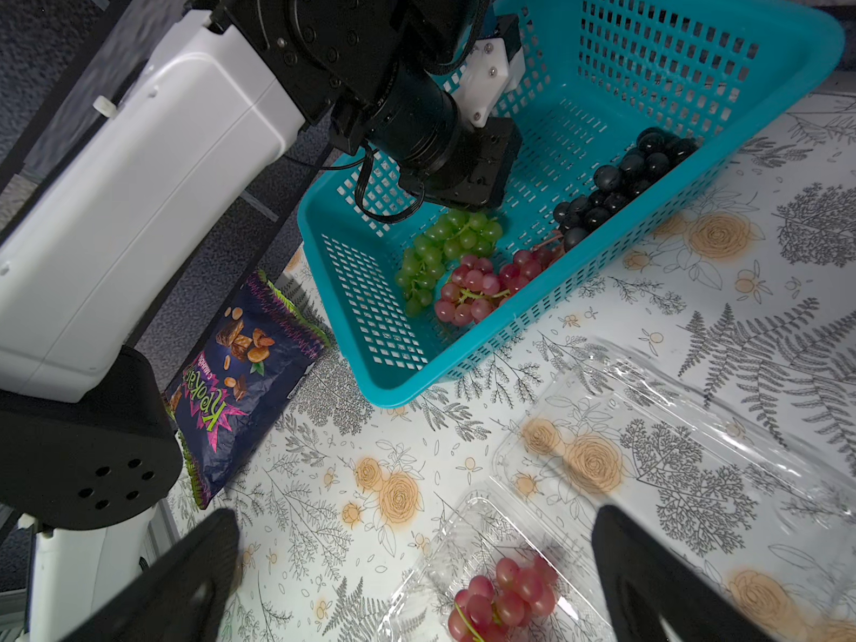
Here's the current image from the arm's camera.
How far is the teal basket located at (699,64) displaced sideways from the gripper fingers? Right by 0.217 meters
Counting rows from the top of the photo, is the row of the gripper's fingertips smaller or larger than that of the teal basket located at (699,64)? Larger
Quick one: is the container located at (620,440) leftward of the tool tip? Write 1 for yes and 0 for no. 0
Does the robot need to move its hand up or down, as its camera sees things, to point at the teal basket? Up
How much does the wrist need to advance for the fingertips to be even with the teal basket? 0.266 meters
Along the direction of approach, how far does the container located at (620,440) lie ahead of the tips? 0.146 meters
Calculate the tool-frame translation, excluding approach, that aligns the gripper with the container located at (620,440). Right by 0.156 meters, then down by 0.109 meters
